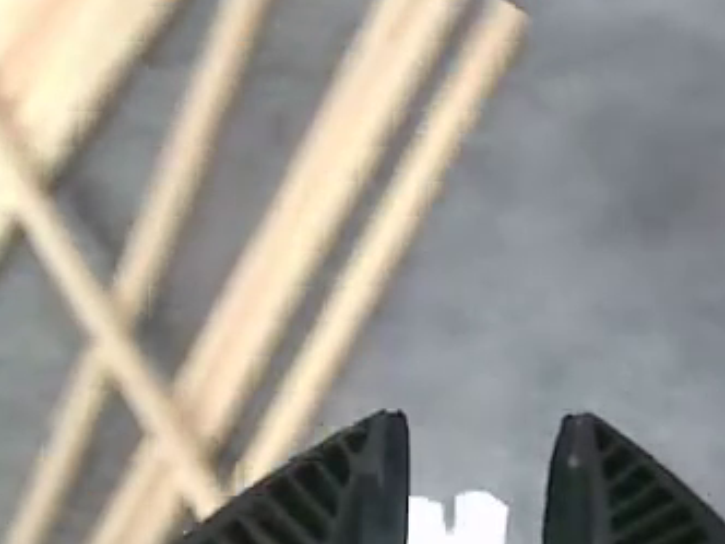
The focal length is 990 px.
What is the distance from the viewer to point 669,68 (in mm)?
169

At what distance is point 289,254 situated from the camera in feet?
0.619

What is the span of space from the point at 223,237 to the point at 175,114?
2.5 cm

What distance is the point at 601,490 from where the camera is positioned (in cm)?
11.2

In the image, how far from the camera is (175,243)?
7.78 inches

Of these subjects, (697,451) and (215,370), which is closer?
(697,451)

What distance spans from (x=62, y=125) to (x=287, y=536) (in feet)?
0.389

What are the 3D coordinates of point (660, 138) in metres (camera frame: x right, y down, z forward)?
(0.052, -0.023, 0.170)

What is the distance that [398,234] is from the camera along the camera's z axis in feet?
0.600

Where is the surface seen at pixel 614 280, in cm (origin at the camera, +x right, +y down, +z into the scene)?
(4.5, 0.2, 17.5)

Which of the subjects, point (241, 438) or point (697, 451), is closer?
point (697, 451)

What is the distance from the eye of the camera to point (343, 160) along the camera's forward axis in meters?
0.185

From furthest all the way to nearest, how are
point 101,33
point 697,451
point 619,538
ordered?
point 101,33
point 697,451
point 619,538

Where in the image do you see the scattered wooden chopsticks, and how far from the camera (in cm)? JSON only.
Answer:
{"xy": [385, 213], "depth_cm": 18.4}

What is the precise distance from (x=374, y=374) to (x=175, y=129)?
61 mm

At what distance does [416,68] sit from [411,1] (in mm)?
12

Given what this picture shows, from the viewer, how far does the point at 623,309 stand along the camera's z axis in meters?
0.174

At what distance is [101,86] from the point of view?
0.196 metres
